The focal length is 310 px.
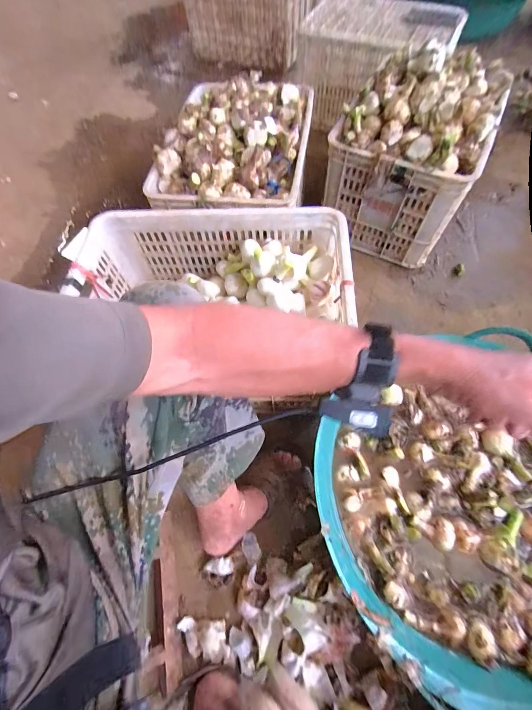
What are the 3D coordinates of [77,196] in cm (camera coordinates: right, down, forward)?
(-76.9, -64.6, 127.4)

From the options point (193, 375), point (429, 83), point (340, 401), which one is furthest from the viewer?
point (429, 83)

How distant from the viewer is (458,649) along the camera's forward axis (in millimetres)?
450

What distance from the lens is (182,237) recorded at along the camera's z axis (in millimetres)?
712

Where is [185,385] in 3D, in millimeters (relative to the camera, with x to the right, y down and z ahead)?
(-68, 26, 262)

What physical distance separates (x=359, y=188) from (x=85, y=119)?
1.51m

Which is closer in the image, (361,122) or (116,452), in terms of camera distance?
(116,452)

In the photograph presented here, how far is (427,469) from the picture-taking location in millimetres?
560

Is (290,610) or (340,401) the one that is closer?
(340,401)

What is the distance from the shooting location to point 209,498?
50.0 centimetres

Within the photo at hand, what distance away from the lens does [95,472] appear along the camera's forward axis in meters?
0.35

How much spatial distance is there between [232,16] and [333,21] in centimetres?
76.0

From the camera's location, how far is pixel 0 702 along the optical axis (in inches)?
8.41

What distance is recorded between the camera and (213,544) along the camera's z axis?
545 mm

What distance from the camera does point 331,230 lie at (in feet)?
2.19

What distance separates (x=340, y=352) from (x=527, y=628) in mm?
551

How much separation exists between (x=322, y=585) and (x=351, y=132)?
953 millimetres

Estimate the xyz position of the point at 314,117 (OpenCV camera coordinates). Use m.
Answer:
(0.204, -0.998, 1.312)

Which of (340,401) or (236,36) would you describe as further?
(236,36)

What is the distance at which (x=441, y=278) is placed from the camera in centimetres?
92.0

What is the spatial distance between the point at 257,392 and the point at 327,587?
47.5cm

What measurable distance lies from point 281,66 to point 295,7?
0.643 ft

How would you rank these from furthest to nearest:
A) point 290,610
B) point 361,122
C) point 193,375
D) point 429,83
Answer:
point 361,122
point 429,83
point 290,610
point 193,375
